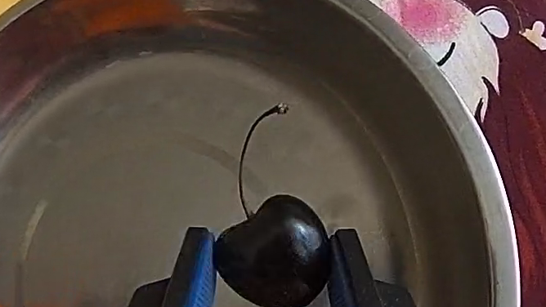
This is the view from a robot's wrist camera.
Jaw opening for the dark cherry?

1.0 inches

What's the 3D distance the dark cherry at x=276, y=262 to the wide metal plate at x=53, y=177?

4.7 inches

